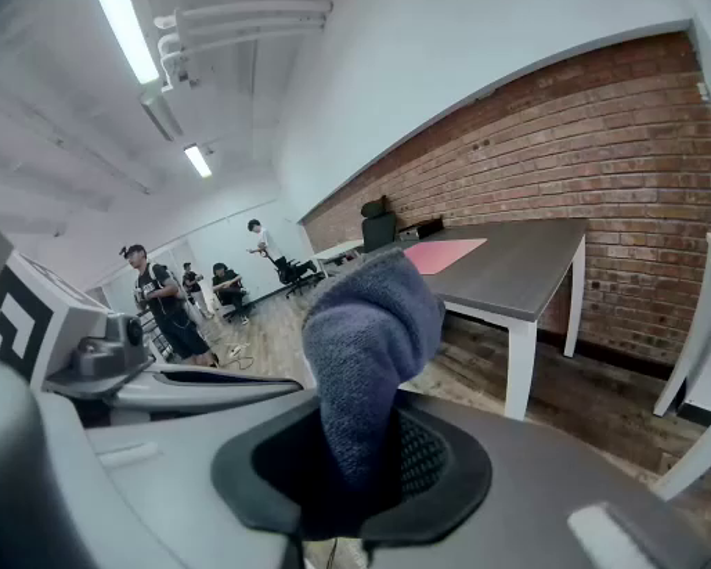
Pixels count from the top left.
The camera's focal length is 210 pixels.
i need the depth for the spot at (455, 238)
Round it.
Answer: ~104 cm
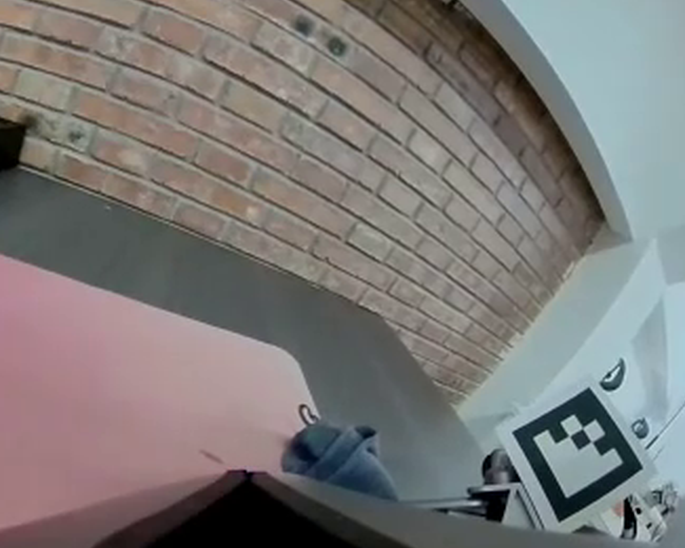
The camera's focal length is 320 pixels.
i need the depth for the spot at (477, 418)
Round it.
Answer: ~113 cm
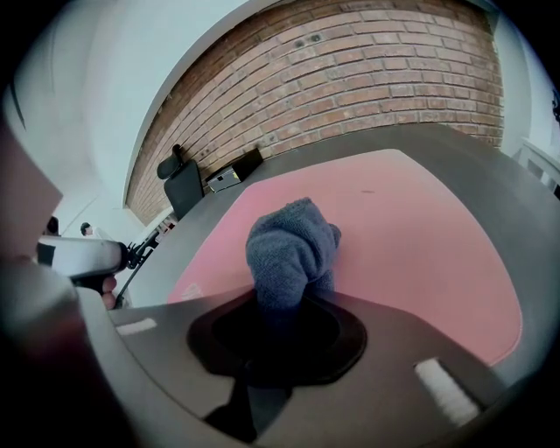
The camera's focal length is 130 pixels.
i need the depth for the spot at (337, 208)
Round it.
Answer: ~18 cm
